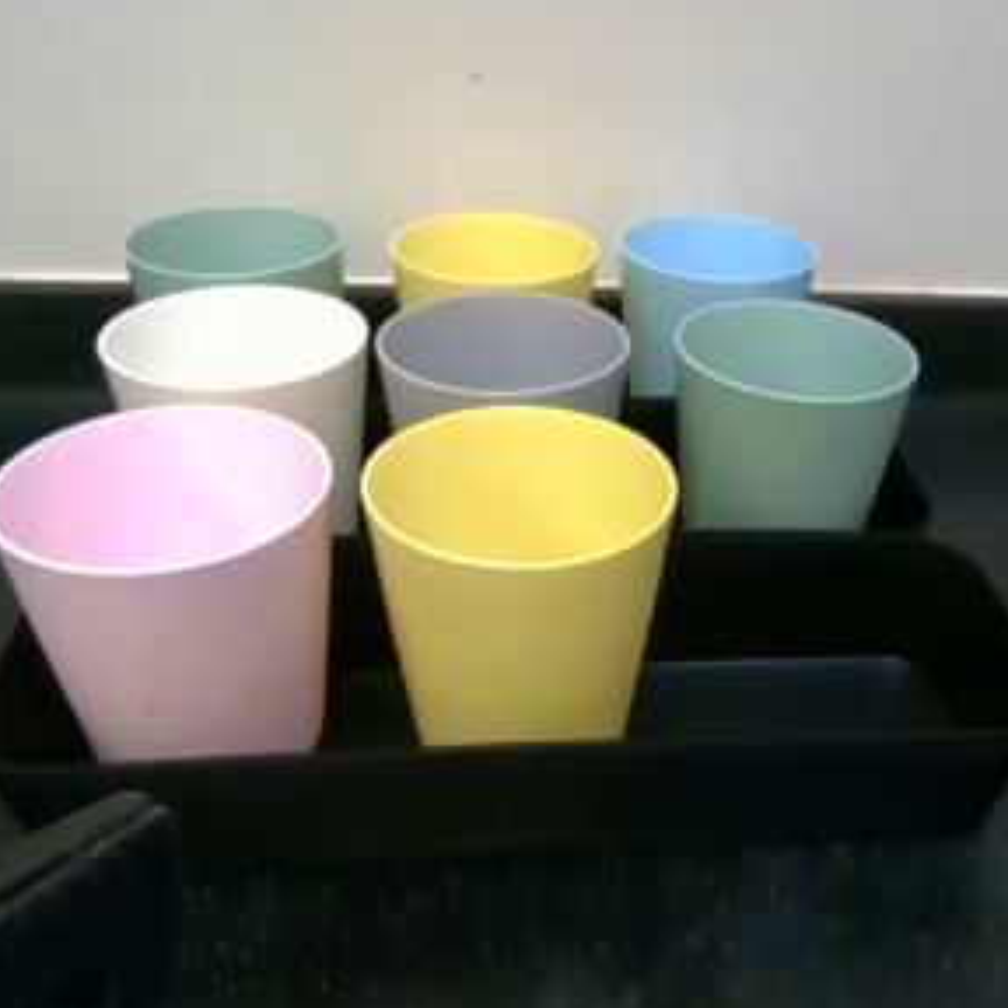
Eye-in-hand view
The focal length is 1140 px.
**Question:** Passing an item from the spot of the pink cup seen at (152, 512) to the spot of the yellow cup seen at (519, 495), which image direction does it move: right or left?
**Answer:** right

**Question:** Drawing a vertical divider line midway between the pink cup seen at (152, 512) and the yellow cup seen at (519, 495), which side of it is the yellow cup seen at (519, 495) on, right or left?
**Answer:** right

